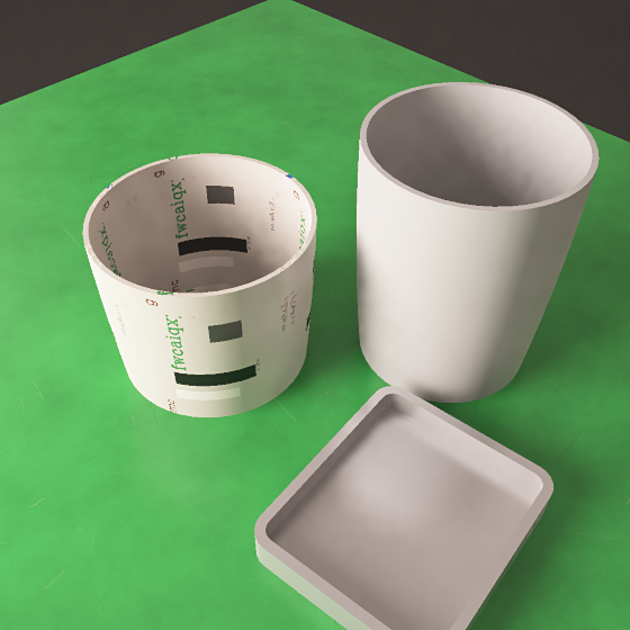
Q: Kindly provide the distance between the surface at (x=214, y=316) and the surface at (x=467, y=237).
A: 5.6 in
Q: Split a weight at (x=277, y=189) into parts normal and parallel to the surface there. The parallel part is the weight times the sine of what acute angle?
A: 89 degrees
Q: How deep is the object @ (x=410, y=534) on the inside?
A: 0.6 in
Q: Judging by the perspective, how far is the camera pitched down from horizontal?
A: 45 degrees
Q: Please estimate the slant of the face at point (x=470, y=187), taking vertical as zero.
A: 3 degrees
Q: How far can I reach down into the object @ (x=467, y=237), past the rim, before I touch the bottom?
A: 6.3 in
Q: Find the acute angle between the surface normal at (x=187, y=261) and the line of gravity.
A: 86 degrees
